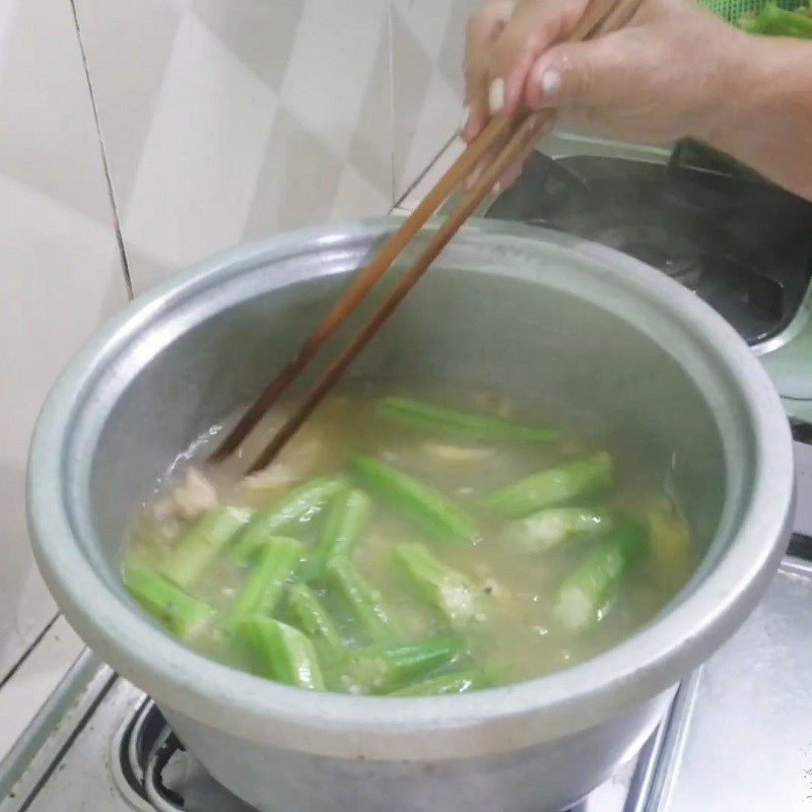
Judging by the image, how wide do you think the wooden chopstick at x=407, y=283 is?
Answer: 0.6 centimeters
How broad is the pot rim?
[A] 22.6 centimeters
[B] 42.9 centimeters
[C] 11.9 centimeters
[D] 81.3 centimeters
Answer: A
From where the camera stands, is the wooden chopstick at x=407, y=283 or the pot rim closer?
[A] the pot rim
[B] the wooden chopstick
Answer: A
